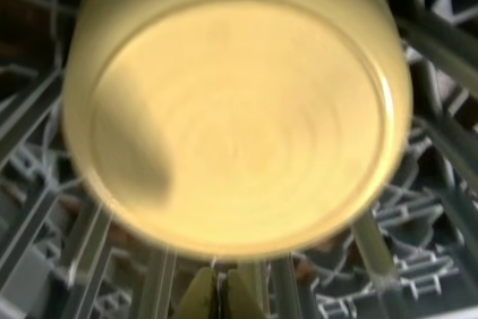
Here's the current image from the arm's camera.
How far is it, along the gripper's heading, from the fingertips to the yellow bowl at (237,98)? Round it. 2 cm
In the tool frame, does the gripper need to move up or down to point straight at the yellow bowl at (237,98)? up
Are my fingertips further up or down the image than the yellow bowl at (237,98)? down
